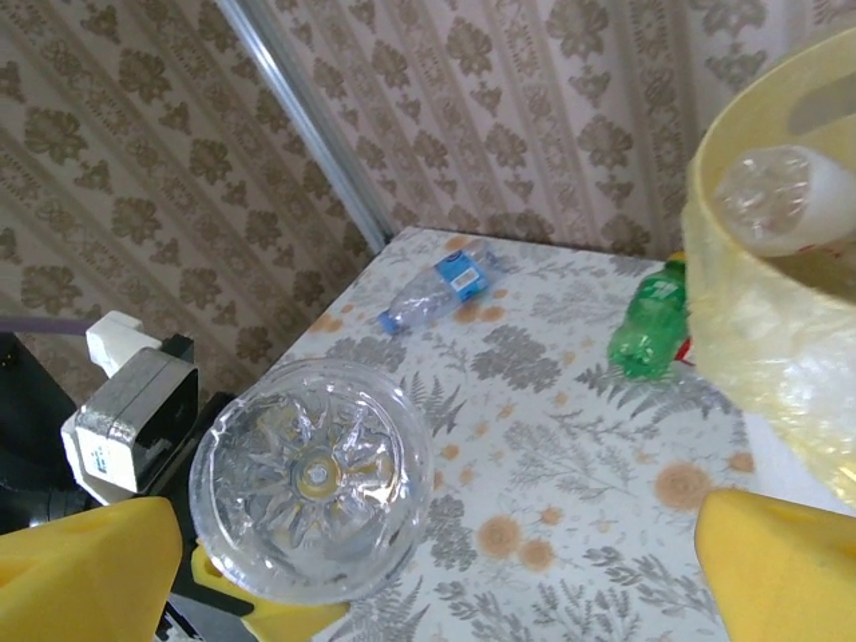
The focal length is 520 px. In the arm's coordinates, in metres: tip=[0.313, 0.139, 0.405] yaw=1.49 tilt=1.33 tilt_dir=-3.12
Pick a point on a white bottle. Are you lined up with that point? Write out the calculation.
White bottle: at (785, 199)
Spot straight below the gripper: below the image
Error right in the image ≈ 0.148 m
Error up in the image ≈ 0.183 m
Image right, in the arm's axes = (cos(yaw), sin(yaw)) = (cos(1.49), sin(1.49)) = (0.081, 0.997)
Image up, in the arm's axes = (-sin(yaw), cos(yaw)) = (-0.997, 0.081)
Move = error right · image right + error up · image up = 0.148 · (0.081, 0.997) + 0.183 · (-0.997, 0.081) = (-0.170, 0.162) m
New position = tip + move = (0.313, 0.139) + (-0.170, 0.162) = (0.143, 0.301) m
Distance to move = √((-0.170)² + 0.162²) = 0.235 m
Lined up (within 0.02 m)? 0.235 ≥ 0.02, so no
